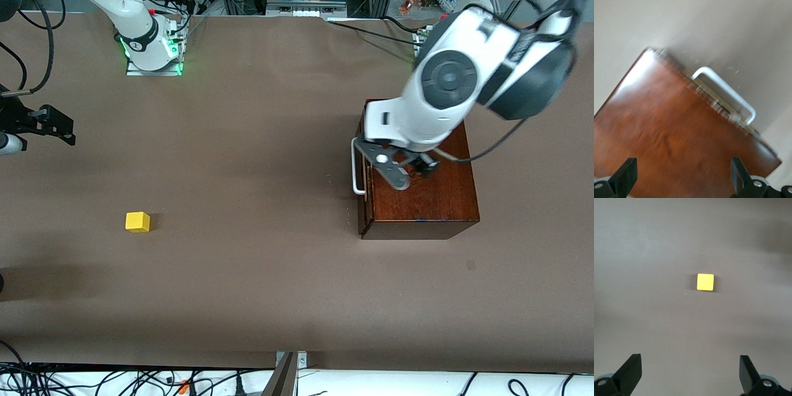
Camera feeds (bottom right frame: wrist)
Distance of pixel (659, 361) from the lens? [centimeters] The range from the camera to pixel (659, 361) is 62.0cm.
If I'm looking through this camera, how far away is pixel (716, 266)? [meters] Looking through the camera, pixel (716, 266) is about 0.555m away.
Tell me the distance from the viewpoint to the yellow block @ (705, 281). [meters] The yellow block @ (705, 281) lies at roughly 0.524m from the camera.
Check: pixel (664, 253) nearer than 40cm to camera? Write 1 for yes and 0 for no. 0
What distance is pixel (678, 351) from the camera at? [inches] The range from the camera to pixel (678, 351) is 24.0in.
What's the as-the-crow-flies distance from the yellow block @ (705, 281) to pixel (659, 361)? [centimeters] The yellow block @ (705, 281) and pixel (659, 361) are 34.2cm apart.
